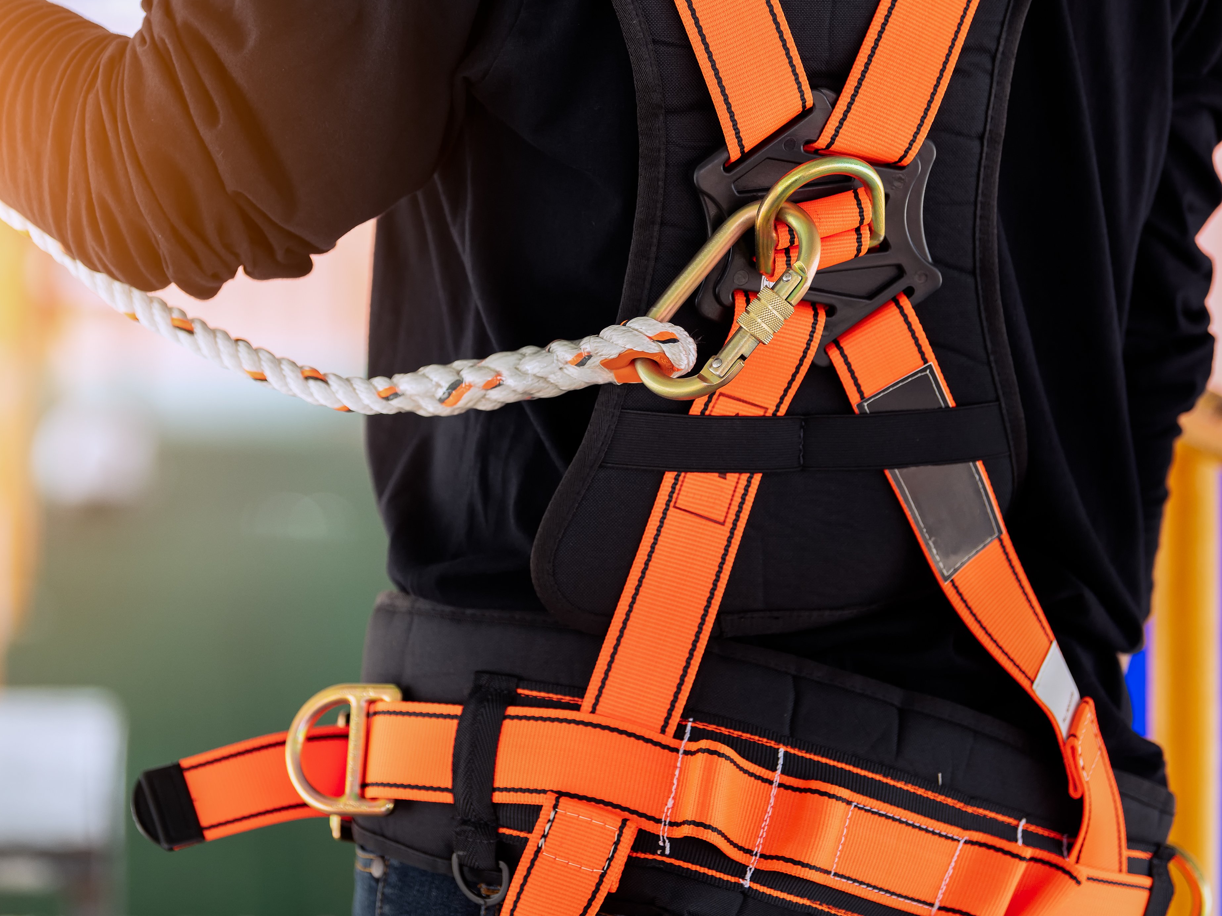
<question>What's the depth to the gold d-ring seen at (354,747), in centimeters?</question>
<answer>88.8 cm</answer>
